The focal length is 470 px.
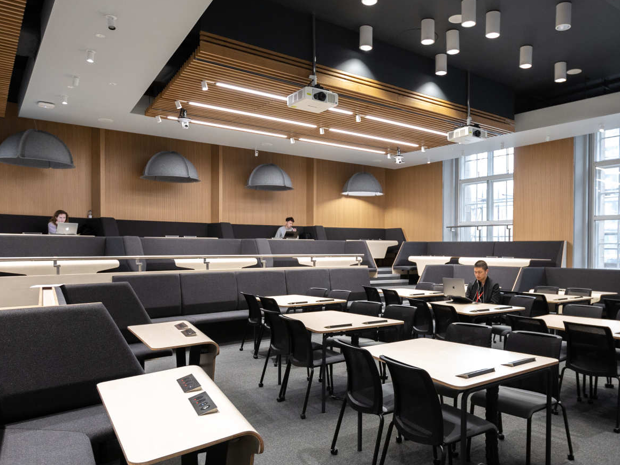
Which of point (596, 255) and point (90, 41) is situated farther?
point (596, 255)

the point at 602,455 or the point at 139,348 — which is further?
the point at 139,348

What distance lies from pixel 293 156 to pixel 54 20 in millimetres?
9016

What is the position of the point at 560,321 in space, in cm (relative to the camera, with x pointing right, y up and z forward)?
(249, -89, 430)

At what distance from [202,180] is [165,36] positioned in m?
7.10

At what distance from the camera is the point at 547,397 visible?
2862mm

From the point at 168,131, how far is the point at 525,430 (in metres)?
10.5

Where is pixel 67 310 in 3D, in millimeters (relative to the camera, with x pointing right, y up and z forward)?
(-1512, -509, 3227)

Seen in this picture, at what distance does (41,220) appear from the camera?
11517mm

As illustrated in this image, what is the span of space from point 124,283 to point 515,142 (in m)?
9.98

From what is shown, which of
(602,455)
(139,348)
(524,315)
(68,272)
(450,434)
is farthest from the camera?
(68,272)

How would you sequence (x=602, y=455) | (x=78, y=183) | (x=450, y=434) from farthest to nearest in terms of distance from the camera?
1. (x=78, y=183)
2. (x=602, y=455)
3. (x=450, y=434)

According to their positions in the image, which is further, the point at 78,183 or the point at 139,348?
the point at 78,183

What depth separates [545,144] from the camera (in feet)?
37.3

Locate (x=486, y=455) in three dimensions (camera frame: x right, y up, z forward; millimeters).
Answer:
(1199, -1518, 2969)

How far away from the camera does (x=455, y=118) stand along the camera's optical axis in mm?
9125

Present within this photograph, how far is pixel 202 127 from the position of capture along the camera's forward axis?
11200 millimetres

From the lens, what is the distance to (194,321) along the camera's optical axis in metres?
6.79

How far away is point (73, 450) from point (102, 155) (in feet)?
34.3

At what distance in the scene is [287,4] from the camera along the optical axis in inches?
281

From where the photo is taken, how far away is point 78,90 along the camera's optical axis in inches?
348

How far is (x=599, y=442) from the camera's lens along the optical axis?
3.32 m

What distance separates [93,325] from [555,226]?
10.8 meters
